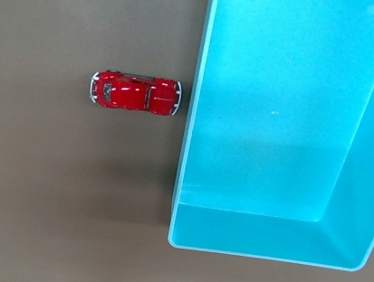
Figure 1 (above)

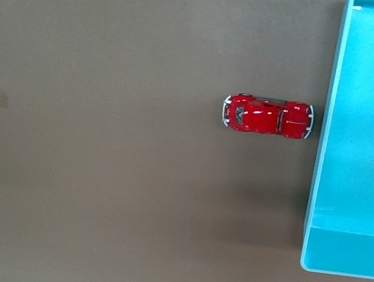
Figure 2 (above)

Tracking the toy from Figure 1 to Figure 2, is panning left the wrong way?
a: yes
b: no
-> a
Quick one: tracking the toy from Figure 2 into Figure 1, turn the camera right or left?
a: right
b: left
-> b
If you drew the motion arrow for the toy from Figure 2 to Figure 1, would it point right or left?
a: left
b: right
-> a
